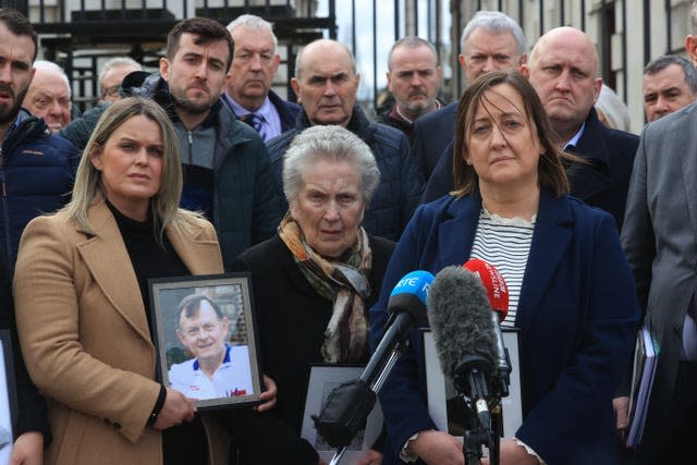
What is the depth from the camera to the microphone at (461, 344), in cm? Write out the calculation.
Edges: (450, 265), (472, 404)
True span parallel to the image plane ~ 31.2 cm
Span in the image = sqrt((472 - 450)**2 + (404 - 265)**2) = 141 px
Focal length ~ 1930 px
Distance = focal length * true span / span in the image = 1930 * 31.2 / 141 = 427.1 cm
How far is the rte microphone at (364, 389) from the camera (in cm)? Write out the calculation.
Edges: (431, 273), (324, 441)
True span parallel to the image plane ~ 45.1 cm
Span in the image = sqrt((431 - 324)**2 + (441 - 273)**2) = 199 px
Distance = focal length * true span / span in the image = 1930 * 45.1 / 199 = 437.4 cm
